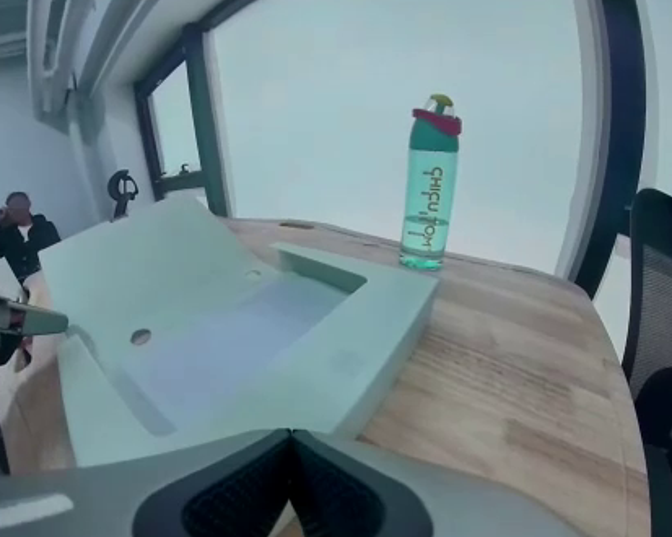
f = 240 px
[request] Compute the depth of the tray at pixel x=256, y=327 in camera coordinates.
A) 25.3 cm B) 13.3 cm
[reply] A
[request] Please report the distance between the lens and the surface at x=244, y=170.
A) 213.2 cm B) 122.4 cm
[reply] B
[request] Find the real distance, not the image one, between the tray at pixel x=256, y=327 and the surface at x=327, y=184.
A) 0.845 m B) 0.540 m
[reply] A
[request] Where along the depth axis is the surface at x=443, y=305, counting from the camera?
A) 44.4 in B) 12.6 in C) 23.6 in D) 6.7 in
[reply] B
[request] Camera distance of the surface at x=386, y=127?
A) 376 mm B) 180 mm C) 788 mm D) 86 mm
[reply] C
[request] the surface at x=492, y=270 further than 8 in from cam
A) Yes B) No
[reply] A
